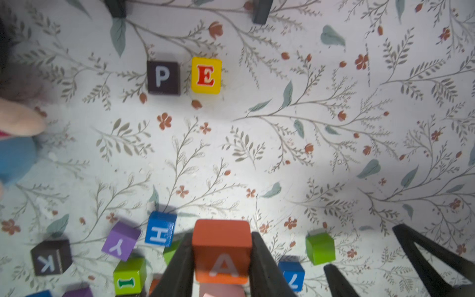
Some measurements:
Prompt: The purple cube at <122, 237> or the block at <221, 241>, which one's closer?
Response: block

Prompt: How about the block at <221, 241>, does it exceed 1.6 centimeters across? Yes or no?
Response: yes

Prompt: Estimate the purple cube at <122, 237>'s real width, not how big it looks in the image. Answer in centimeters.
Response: 3.0

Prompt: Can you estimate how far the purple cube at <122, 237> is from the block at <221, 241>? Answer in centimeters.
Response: 16.3

